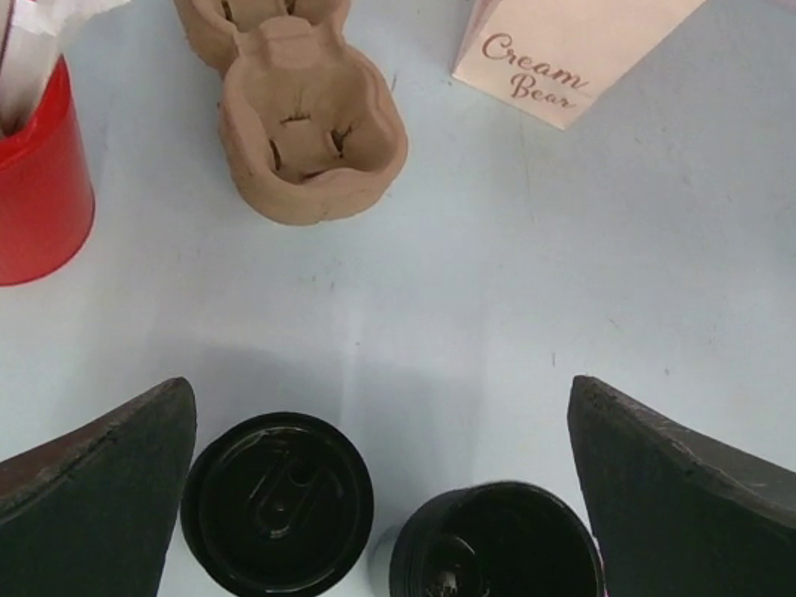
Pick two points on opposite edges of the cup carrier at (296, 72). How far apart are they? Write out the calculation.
Physical size: about 9.7 cm
Opposite edges: (220, 99), (361, 51)
Size in the image = sqrt((361 - 220)^2 + (99 - 51)^2) = 149 px
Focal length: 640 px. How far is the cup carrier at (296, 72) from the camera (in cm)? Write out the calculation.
Depth = focal length * physical size / size in the image = 640 * 9.7 / 149 = 41.7 cm
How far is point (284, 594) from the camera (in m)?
0.297
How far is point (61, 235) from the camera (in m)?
0.359
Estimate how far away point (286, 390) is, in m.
0.413
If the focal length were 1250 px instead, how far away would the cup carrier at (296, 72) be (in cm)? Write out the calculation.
Depth = focal length * physical size / size in the image = 1250 * 9.7 / 149 = 81.4 cm
